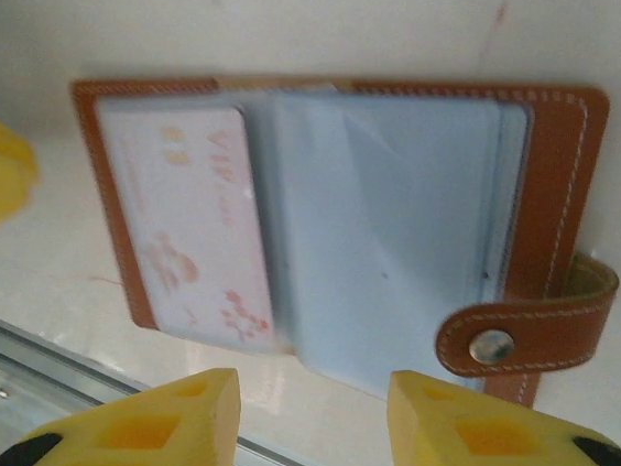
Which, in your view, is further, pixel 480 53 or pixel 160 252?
pixel 160 252

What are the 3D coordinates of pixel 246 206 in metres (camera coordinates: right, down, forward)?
(-0.020, -0.008, 0.136)

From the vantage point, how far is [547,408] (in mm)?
140

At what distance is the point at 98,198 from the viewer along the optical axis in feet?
0.586

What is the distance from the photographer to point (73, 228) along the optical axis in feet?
0.640

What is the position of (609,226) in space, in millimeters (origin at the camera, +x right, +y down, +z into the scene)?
(75, -2, 107)

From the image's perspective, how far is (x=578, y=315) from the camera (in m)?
0.098

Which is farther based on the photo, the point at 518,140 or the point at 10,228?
the point at 10,228

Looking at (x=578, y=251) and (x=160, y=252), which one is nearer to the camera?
(x=578, y=251)

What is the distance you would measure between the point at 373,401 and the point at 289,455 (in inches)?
2.71

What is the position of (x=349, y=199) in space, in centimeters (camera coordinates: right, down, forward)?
(1.1, -0.9, 12.1)

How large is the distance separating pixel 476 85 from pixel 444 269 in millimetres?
49

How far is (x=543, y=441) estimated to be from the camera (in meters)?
0.063

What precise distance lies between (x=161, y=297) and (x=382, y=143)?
11.3 centimetres

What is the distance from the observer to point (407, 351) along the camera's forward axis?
0.457ft

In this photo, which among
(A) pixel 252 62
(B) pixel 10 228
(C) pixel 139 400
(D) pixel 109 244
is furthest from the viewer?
(B) pixel 10 228

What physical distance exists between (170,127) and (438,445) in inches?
4.52

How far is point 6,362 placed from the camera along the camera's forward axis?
0.297 meters

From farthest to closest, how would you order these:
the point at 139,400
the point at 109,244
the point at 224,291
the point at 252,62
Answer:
the point at 109,244 → the point at 224,291 → the point at 252,62 → the point at 139,400

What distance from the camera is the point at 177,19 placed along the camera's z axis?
12.8 centimetres

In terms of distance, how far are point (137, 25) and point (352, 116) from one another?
78 mm

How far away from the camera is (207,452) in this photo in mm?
69

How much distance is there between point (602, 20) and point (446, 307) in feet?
0.256
